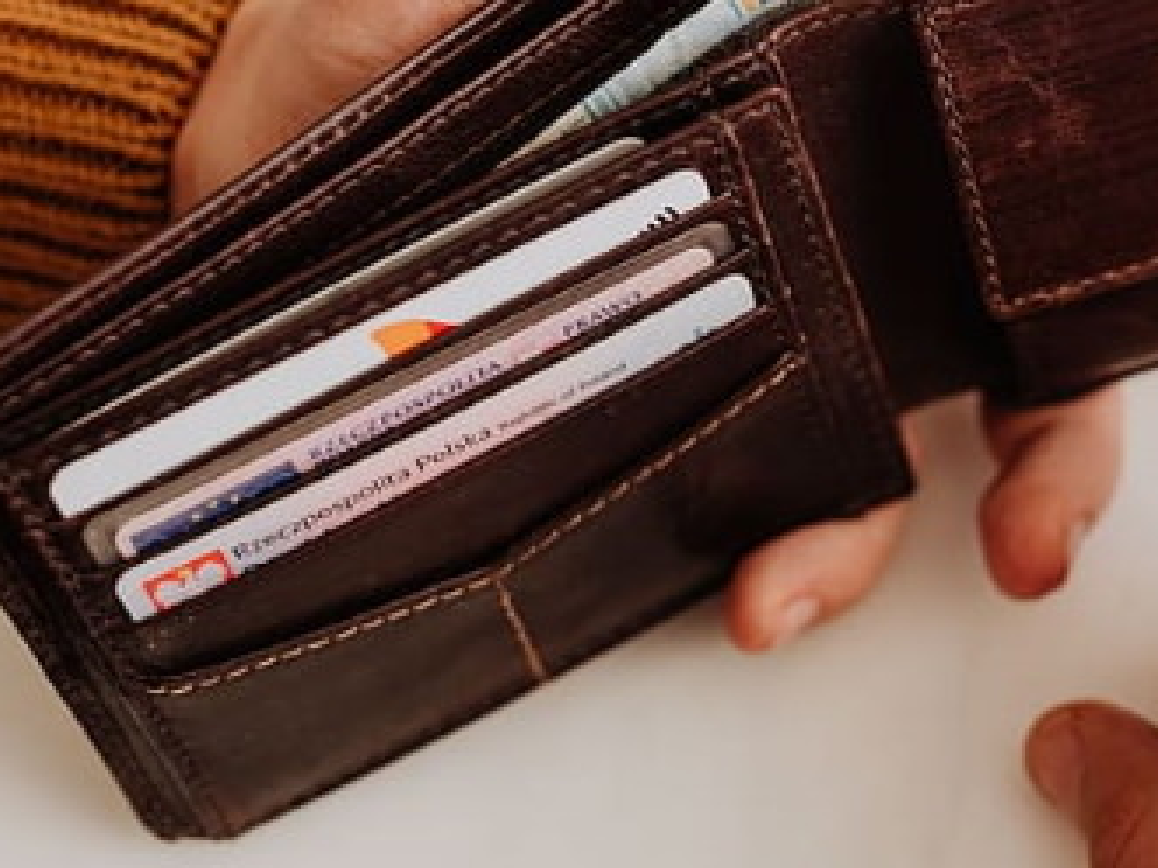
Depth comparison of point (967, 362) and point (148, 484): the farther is point (967, 362).
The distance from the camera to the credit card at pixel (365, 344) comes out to 17.4 inches.
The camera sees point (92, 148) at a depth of 20.9 inches.
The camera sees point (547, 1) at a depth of 18.2 inches.
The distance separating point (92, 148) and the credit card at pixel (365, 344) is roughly 4.1 inches.
